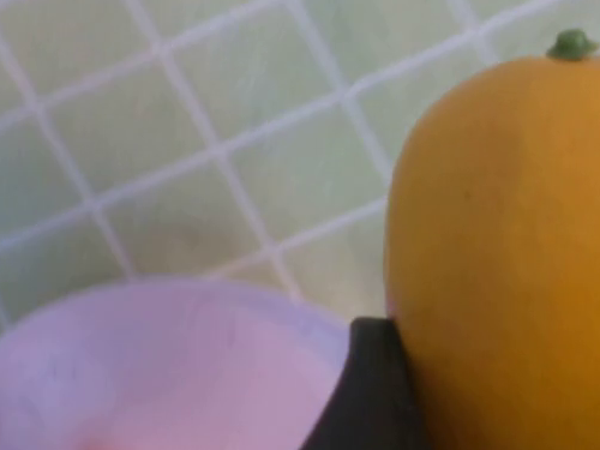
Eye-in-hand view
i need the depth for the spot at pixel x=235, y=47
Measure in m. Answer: 0.241 meters
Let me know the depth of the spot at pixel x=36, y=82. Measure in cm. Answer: 24.9 centimeters
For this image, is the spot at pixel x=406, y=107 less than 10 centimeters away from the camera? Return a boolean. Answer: false
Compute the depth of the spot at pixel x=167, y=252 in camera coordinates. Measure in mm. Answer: 249 millimeters
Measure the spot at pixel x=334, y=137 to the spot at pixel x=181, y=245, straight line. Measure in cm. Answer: 6.4 centimeters
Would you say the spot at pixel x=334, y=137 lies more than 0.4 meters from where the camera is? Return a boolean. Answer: false
